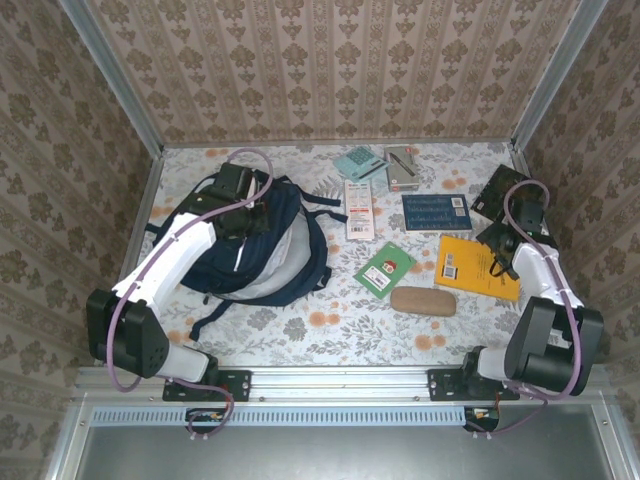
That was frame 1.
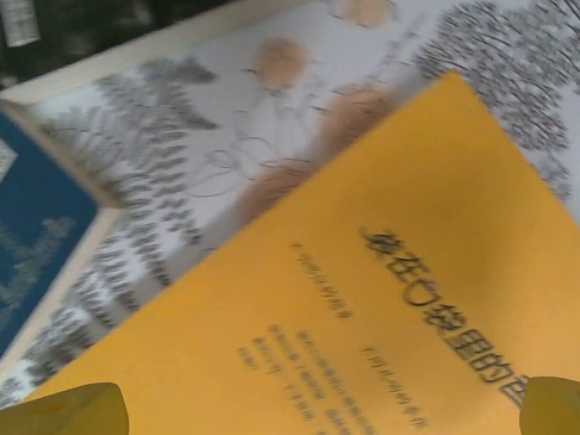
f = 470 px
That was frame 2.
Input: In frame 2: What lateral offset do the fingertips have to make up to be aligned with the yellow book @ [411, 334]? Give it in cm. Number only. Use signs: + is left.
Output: -2.9
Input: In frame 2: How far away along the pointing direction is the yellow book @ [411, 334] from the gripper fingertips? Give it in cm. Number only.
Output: 4.9
